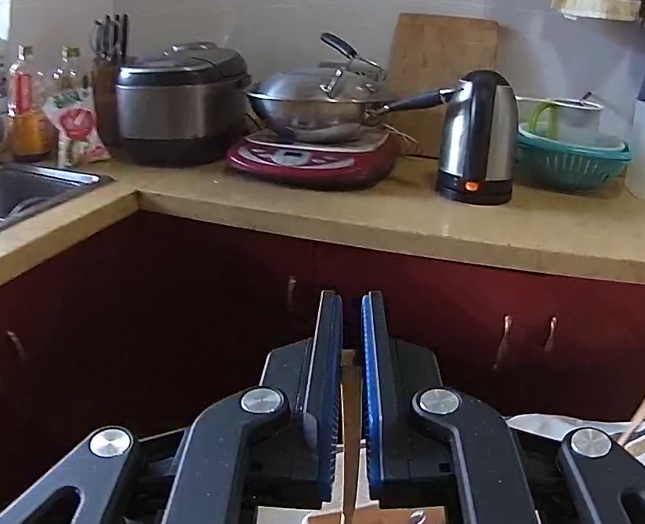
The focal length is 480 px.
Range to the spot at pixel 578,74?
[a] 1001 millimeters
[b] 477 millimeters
a
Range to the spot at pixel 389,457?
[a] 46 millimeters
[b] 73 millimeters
b
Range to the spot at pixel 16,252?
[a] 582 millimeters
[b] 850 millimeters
a
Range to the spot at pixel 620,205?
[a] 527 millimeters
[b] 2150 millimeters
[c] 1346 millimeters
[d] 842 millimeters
d
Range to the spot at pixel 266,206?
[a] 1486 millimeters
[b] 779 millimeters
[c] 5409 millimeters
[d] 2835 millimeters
b
